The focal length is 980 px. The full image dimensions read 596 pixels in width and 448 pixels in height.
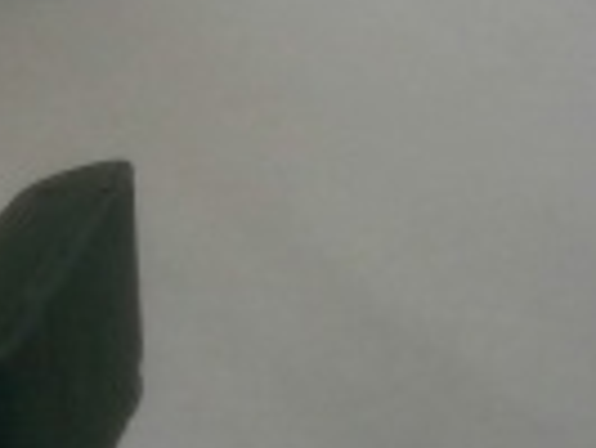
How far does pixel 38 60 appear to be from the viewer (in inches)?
10.03

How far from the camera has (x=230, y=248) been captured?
0.214 metres

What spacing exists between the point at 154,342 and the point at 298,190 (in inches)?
1.89

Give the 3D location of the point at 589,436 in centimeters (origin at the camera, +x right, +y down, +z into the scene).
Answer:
(5.4, 3.9, 18.2)

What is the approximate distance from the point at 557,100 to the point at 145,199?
10.1cm

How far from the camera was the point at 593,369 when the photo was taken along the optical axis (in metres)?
0.189

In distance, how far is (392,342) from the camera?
0.644 ft

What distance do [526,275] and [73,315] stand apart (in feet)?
0.460

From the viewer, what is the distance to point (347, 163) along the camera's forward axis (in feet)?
0.741

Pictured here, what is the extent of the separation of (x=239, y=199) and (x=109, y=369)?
0.134 metres

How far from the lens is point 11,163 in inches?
9.20

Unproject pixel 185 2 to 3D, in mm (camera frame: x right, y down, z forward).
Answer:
(-30, -61, 265)

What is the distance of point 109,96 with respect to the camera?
24.4cm

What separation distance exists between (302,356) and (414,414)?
0.025m

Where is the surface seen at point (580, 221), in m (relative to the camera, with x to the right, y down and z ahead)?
(0.062, -0.001, 0.211)

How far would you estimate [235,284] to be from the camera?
20.8 centimetres

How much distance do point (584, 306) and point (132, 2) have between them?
14.7 centimetres

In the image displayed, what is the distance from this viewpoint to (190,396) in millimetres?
193
